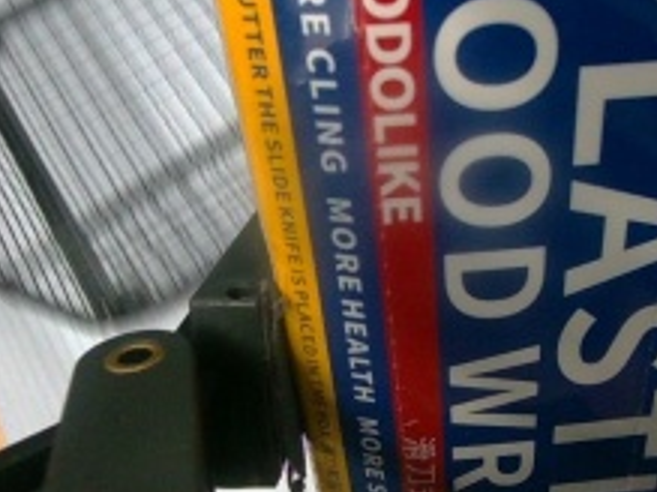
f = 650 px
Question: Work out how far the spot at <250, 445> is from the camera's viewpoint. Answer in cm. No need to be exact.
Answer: 7 centimetres, roughly.

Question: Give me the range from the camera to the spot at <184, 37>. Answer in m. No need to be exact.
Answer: Estimated at 0.38 metres.

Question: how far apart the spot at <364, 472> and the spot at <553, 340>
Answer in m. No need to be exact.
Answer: Estimated: 0.03 metres.

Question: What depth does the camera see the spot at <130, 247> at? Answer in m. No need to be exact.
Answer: Maybe 0.34 metres.

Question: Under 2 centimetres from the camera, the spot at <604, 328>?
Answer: No

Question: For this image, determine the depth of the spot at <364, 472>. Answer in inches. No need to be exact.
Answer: About 3 inches.

